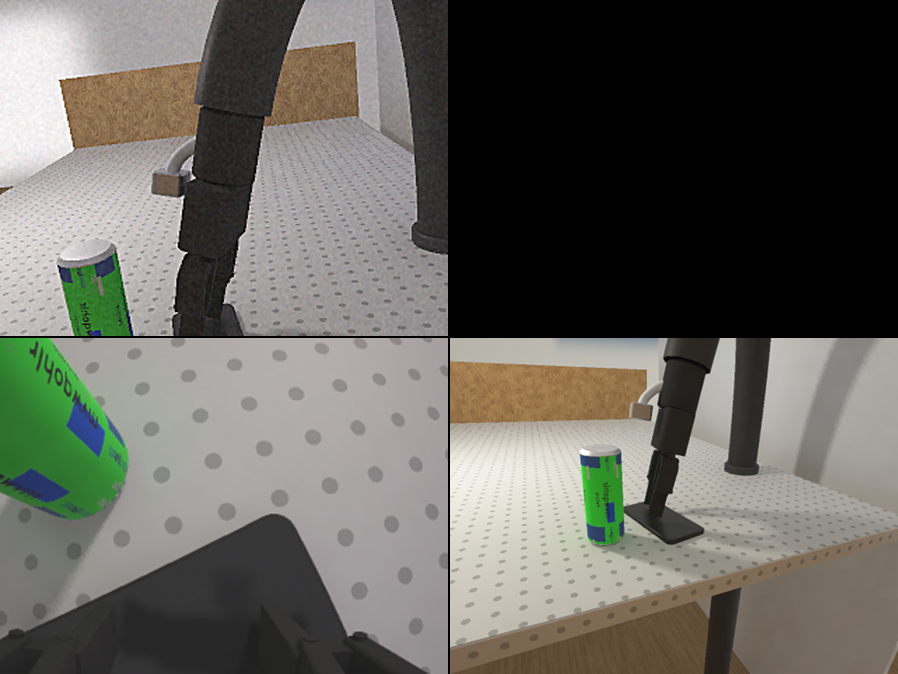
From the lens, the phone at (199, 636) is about 14.1 cm away.
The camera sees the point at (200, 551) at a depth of 14.9 cm.
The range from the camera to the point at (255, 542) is 15.0 cm.
